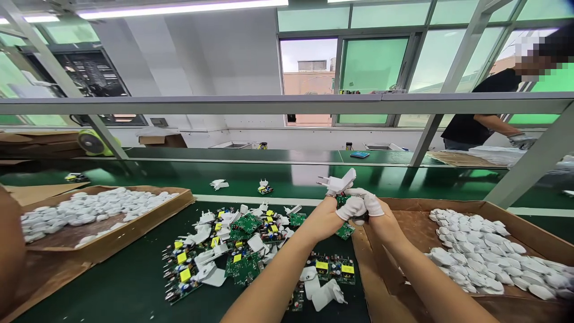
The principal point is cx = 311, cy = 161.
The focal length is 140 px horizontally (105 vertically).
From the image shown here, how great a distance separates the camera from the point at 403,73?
188.0cm

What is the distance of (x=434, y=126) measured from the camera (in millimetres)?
739

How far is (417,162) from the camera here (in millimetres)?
866

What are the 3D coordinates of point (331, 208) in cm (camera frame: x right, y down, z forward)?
(2.8, 8.7, 19.7)

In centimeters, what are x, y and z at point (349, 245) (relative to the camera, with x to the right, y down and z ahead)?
(9.1, 27.0, 34.0)

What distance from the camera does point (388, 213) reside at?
195 mm

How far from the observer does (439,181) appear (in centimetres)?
155.3

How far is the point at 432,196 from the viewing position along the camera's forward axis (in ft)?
6.109

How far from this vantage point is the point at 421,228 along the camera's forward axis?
0.395 meters

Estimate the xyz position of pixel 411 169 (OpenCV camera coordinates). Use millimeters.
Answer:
(637, 68, 897)

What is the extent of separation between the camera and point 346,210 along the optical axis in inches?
7.02

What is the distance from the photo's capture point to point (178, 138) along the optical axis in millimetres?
2623
